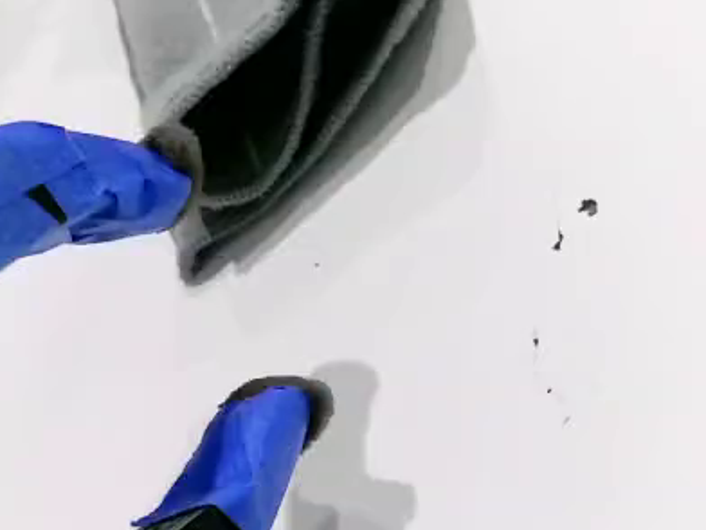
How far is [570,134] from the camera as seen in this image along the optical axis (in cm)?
15.9

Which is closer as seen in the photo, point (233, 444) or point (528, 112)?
point (233, 444)

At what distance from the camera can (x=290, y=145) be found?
0.18 metres

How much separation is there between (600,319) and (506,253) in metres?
0.02

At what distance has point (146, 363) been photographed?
0.21 m

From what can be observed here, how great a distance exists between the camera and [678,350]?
0.13m

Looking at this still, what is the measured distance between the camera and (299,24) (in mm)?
186

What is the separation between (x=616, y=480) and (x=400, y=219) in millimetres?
72

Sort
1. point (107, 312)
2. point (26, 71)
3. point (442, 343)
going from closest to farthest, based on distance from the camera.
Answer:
1. point (442, 343)
2. point (107, 312)
3. point (26, 71)

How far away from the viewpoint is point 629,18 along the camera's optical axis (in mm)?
159

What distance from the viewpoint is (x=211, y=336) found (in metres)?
0.20

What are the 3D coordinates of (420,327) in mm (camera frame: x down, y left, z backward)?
(13, -14, -164)

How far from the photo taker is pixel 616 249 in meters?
0.14

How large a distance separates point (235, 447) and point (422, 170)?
0.272 feet

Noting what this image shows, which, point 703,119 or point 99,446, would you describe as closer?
point 703,119

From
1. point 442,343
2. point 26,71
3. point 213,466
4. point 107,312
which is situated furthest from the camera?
point 26,71

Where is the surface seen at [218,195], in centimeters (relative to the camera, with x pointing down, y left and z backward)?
(-1.6, 3.1, -19.0)

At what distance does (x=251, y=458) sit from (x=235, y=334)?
0.265ft

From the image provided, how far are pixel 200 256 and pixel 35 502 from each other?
8.1 cm

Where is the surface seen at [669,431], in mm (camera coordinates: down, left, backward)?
(27, -50, -128)

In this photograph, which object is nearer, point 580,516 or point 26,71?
point 580,516

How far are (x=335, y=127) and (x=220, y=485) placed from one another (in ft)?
0.33

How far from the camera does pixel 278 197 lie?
7.89 inches
